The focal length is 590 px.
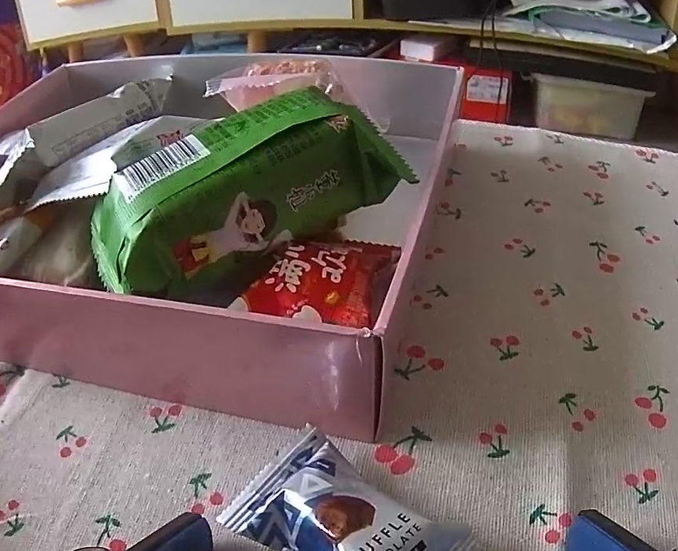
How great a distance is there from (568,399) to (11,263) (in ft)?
0.681

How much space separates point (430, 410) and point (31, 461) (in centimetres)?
13.0

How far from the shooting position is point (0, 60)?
123.5cm

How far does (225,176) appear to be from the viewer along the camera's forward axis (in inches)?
6.97

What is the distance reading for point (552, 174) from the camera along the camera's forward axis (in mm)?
279

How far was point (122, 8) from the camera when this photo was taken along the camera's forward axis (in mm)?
1038

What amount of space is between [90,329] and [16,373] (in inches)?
2.27

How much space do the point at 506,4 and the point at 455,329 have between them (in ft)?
2.849

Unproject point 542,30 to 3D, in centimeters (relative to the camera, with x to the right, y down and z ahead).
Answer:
(31.3, -40.7, 85.4)

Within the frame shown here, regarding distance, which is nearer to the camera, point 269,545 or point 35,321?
point 269,545

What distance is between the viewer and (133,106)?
287mm

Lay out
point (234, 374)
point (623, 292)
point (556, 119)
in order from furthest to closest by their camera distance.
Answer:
point (556, 119) > point (623, 292) > point (234, 374)

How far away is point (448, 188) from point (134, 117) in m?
0.162

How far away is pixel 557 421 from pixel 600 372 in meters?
0.028

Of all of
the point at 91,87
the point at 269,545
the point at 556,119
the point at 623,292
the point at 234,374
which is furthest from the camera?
the point at 556,119

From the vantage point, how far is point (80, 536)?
14.6 cm

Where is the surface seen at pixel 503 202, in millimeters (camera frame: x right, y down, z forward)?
(74, -35, 263)

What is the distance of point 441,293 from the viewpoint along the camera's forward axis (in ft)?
0.709

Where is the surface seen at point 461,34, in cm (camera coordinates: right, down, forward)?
(19.9, -42.3, 94.4)

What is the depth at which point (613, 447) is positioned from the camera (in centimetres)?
15.8

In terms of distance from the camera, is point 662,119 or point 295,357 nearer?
point 295,357

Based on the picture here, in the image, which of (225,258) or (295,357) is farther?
(225,258)

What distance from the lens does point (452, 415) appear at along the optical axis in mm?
172
